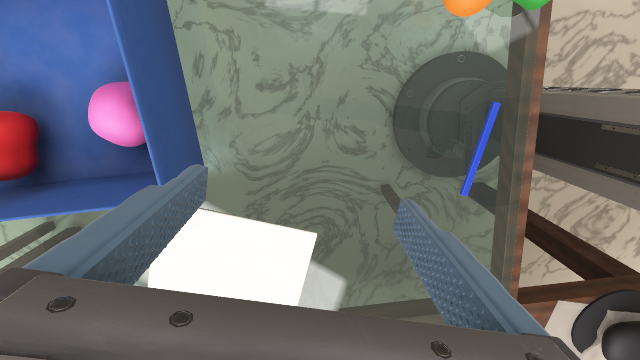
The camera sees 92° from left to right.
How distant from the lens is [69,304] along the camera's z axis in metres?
0.06

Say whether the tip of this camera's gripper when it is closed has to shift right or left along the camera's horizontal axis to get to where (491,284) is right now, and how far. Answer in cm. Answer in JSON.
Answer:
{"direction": "right", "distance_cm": 7.9}

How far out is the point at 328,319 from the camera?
0.07 meters

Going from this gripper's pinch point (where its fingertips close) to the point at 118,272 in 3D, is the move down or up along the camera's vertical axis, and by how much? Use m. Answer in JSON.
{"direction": "down", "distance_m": 0.019}

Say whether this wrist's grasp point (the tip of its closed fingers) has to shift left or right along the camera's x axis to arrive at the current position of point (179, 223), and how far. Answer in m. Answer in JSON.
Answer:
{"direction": "left", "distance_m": 0.062}

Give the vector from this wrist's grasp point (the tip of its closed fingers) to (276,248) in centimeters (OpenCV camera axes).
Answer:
(-6.2, 10.2, 30.7)

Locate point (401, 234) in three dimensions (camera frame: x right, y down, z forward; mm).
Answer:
(53, 35, 198)

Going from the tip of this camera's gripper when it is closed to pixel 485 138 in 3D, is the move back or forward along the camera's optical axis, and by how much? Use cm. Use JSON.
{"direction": "forward", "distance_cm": 25.9}

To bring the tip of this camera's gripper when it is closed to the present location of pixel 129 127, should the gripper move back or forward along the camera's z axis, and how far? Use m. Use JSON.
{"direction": "forward", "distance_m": 0.167}

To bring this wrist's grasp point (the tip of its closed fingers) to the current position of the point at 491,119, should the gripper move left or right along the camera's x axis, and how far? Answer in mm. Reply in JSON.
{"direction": "right", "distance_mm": 266}

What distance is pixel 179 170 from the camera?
0.38 metres

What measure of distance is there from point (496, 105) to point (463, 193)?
14.1 cm

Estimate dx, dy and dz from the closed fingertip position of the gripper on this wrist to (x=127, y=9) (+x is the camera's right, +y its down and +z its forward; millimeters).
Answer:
(-180, -181, 96)

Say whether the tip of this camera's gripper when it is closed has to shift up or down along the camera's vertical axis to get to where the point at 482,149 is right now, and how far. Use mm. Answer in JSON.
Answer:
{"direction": "up", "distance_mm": 60}

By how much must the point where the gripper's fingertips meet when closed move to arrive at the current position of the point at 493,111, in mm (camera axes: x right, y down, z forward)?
(267, -114, 247)

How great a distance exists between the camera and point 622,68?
1196 mm

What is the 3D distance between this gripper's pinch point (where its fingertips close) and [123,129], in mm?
292

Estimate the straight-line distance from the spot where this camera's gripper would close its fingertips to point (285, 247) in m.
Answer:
0.33
